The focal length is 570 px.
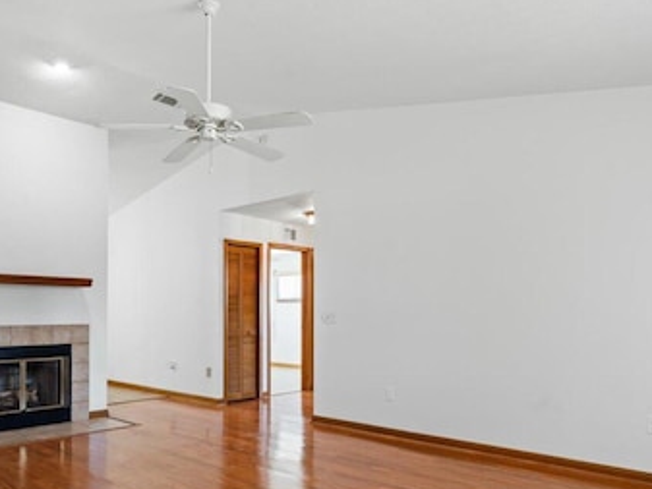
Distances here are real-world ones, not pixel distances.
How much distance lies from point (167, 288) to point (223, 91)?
11.4 feet

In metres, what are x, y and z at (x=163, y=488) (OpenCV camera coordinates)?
(-1.08, 1.61, 3.53)

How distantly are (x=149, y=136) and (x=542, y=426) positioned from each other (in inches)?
193

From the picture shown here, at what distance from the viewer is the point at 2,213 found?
16.7 feet

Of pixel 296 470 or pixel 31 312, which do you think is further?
pixel 31 312

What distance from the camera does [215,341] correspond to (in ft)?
22.9

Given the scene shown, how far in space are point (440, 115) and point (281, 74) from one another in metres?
1.58

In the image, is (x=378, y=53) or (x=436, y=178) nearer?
(x=378, y=53)

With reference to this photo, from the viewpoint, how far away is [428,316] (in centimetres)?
530

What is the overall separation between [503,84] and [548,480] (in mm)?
2978

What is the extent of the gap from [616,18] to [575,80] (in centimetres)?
96

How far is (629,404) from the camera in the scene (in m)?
4.34

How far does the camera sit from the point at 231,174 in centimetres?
707

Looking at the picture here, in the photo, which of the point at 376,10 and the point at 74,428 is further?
the point at 74,428

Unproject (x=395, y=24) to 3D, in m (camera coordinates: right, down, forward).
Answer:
(0.40, -1.33, 3.76)

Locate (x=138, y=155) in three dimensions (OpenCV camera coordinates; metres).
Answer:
(-2.32, -1.07, 6.93)

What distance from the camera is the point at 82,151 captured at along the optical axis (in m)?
5.82

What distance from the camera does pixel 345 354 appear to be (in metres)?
5.78

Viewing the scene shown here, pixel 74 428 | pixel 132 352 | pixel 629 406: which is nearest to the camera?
pixel 629 406

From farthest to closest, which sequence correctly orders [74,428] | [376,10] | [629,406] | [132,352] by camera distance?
1. [132,352]
2. [74,428]
3. [629,406]
4. [376,10]

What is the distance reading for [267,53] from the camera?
13.8 ft

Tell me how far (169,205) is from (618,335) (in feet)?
18.2

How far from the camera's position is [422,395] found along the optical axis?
17.2 ft
